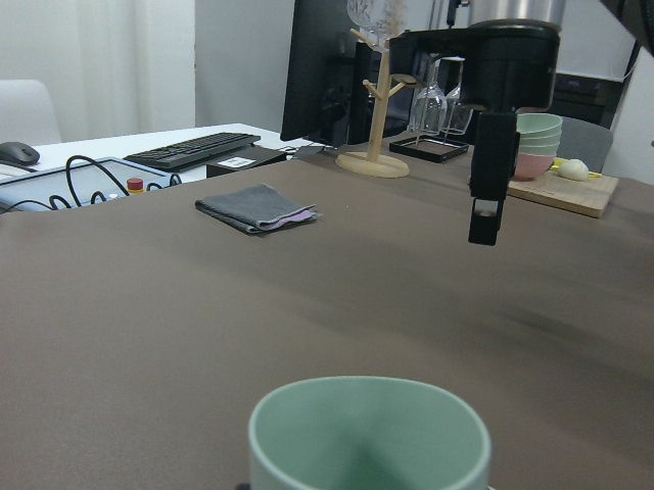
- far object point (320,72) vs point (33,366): point (320,72)
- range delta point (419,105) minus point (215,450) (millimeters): 869
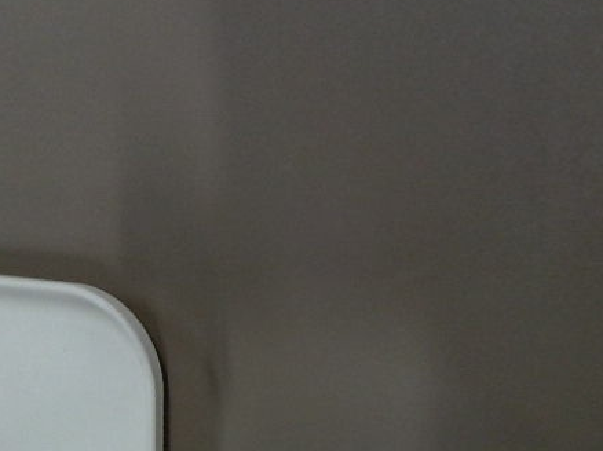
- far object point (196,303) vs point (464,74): point (196,303)
